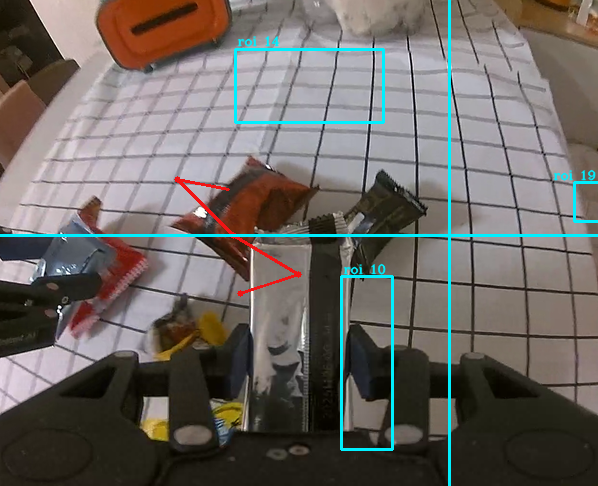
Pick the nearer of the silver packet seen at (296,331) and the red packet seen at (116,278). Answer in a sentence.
Between the red packet seen at (116,278) and the silver packet seen at (296,331), the nearer to the camera turns out to be the silver packet.

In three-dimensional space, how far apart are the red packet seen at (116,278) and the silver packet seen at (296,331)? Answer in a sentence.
Measured in 3D, the distance from the red packet seen at (116,278) to the silver packet seen at (296,331) is 22.5 cm.

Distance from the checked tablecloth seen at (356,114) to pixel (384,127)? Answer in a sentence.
Pixel (384,127) and the checked tablecloth seen at (356,114) are 3.5 cm apart.

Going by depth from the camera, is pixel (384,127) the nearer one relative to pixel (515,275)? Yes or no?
No

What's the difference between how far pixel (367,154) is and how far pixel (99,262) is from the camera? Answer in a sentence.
The additional distance from the camera to pixel (367,154), beyond pixel (99,262), is 12.2 cm.

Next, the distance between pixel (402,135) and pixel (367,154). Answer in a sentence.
Pixel (402,135) and pixel (367,154) sit about 4.5 cm from each other.

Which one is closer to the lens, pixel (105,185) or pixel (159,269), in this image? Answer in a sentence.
Between pixel (159,269) and pixel (105,185), the nearer to the camera turns out to be pixel (159,269).

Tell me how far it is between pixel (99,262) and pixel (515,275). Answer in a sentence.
Between pixel (99,262) and pixel (515,275), the distance is 30.4 cm.

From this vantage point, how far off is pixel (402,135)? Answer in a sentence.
From the viewpoint of this photo, pixel (402,135) is 33.3 cm away.

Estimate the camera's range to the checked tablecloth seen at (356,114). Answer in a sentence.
Measured from the camera, the checked tablecloth seen at (356,114) is 35.6 cm away.

